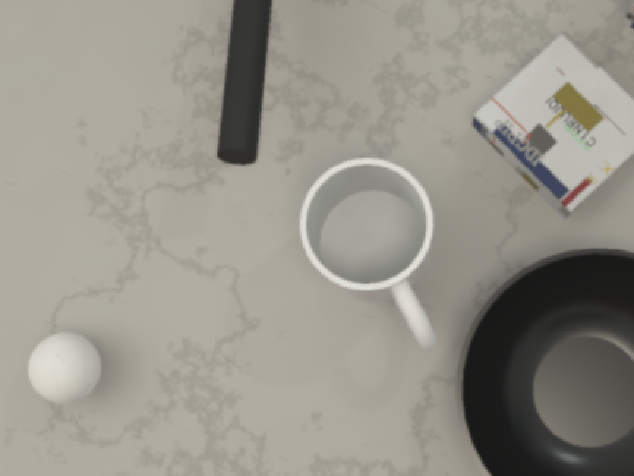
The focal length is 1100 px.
Q1. What's the camera's distance to the spot at (479, 21)?
A: 0.650 m
B: 0.436 m
C: 0.970 m
A1. A

Q2. Report the depth value at the spot at (418, 438).
A: 0.263 m
B: 0.622 m
C: 0.404 m
A2. B

Q3. Compute the norm of the vector from the spot at (479, 21) to the mug seen at (372, 236).
A: 0.689 m
B: 0.315 m
C: 0.144 m
A3. C

Q4. distance from camera to the mug seen at (372, 236)?
A: 0.635 m
B: 1.318 m
C: 0.915 m
A4. A

Q5. Compute the depth of the bowl seen at (602, 394) in camera coordinates.
A: 0.359 m
B: 0.612 m
A5. B

